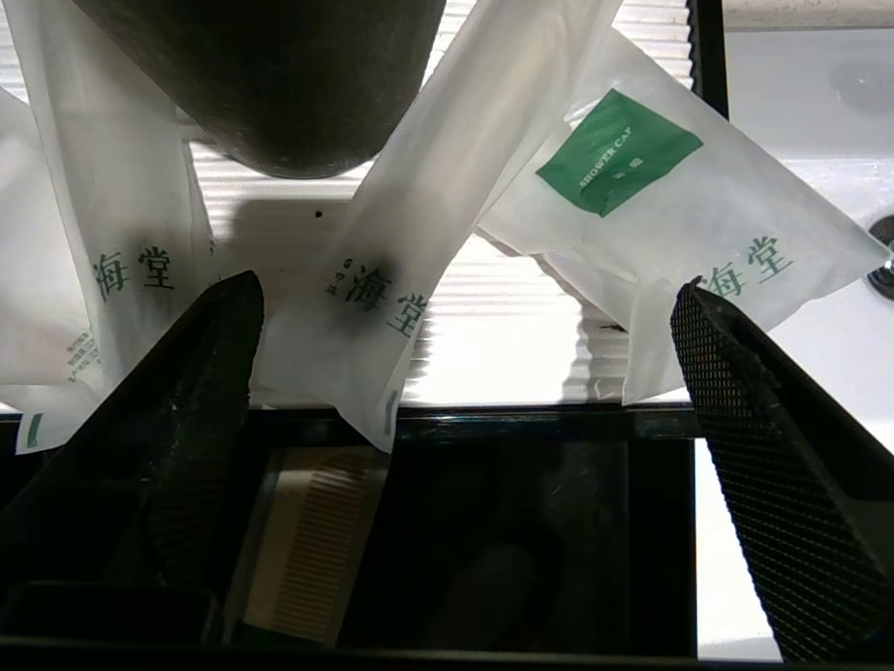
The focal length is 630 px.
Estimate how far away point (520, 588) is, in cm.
21.1
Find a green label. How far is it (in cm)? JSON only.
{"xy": [625, 145], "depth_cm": 15.1}
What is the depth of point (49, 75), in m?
0.152
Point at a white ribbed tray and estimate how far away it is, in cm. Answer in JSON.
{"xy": [517, 347], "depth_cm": 16.2}
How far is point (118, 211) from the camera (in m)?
0.143
